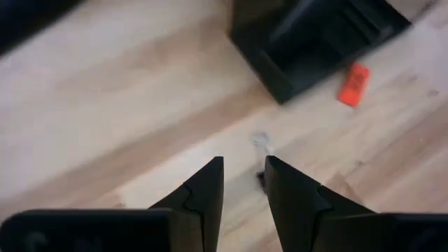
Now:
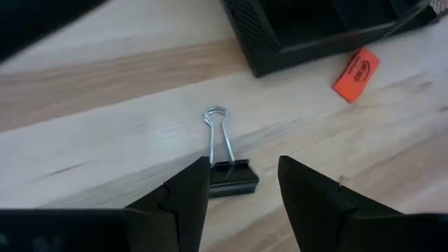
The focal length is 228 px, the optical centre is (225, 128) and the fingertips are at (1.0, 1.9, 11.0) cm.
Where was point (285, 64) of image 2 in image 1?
[298, 93]
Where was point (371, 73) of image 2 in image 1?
[365, 80]
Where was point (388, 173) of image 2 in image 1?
[397, 152]
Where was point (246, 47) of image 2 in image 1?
[269, 87]
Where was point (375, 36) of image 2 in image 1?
[361, 55]
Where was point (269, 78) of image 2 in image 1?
[289, 103]
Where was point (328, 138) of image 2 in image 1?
[342, 137]
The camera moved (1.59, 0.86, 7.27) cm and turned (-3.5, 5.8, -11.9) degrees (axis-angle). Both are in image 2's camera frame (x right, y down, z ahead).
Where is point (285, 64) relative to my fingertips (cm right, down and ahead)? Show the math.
In image 1: (298, 93)
Lens distortion: small
With the camera's turn undone = (298, 93) rotated by (3.5, -5.8, 11.9) degrees = (281, 93)
Parallax in y = 93 - 64 = 29 px
Pixels from centre = 93 - 128 = -35 px
Depth = (focal length * move down - pixels from centre * move ahead) / parallax = (228 * 0.86 - (-35) * 7.27) / 29 = (196.08 - (-254.45)) / 29 = 450.53 / 29 = 15.5 cm
Right of the camera = (x - centre x) * depth / focal length = (285 - 225) * 15.5 / 228 = 4.1 cm
Down from the camera = (y - centre y) * depth / focal length = (64 - 128) * 15.5 / 228 = -4.4 cm
Offset = (right, down, depth) - fingertips = (4.1, -4.4, 15.5) - (1.0, 1.9, 11.0) = (3.1, -6.3, 4.5) cm
If I closed now, would that point be between the fingertips? no
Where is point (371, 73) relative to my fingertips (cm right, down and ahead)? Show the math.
In image 1: (365, 80)
Lens distortion: small
With the camera's turn undone = (365, 80) rotated by (3.5, -5.8, 11.9) degrees = (344, 95)
Parallax in x = 344 - 371 = -27 px
Pixels from centre = 344 - 225 = 119 px
Depth = (focal length * move right - pixels from centre * move ahead) / parallax = (228 * 1.59 - 119 * 7.27) / (-27) = (362.52 - 865.13) / (-27) = -502.61 / (-27) = 18.6 cm
Right of the camera: about 12.1 cm
Down from the camera: about -4.6 cm
Offset = (right, down, depth) - fingertips = (12.1, -4.6, 18.6) - (1.0, 1.9, 11.0) = (11.1, -6.5, 7.6) cm
If I closed now, would that point be between the fingertips? no
